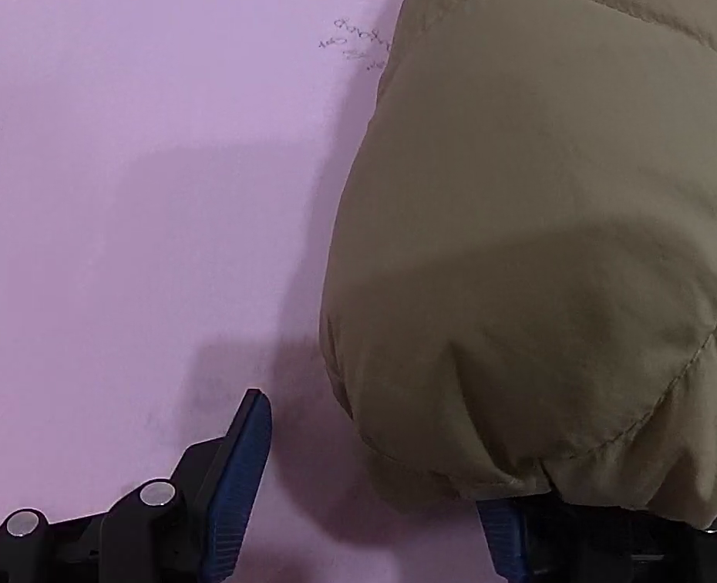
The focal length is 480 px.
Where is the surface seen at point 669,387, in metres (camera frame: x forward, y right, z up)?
(0.054, 0.042, -0.013)

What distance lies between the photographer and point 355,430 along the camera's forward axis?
0.407 ft

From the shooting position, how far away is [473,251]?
0.067 m

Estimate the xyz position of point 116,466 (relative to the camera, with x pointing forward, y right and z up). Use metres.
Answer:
(0.119, -0.070, -0.051)

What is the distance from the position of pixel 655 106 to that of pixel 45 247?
0.658 ft

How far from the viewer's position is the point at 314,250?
0.505 ft

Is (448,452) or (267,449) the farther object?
(267,449)

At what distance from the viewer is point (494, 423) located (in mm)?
68

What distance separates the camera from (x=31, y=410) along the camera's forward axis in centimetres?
12.8

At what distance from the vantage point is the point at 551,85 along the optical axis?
0.213 feet

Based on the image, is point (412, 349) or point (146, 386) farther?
point (146, 386)

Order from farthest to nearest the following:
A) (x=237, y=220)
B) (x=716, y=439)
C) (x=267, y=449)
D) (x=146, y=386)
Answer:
1. (x=237, y=220)
2. (x=146, y=386)
3. (x=267, y=449)
4. (x=716, y=439)

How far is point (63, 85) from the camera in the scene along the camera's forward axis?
0.224m

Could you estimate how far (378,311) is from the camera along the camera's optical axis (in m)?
0.076

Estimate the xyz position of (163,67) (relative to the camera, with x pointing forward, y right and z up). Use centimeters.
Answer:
(22.1, -10.5, 11.9)

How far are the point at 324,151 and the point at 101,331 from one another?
0.105 m

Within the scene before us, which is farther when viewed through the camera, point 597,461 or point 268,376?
point 268,376

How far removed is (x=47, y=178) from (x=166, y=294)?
0.104 meters

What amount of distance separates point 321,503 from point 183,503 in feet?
0.152

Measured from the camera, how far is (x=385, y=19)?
22.9 centimetres

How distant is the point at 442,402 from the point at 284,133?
0.147 metres

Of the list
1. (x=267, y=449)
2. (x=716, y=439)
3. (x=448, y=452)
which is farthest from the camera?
(x=267, y=449)

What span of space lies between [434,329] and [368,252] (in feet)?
0.065
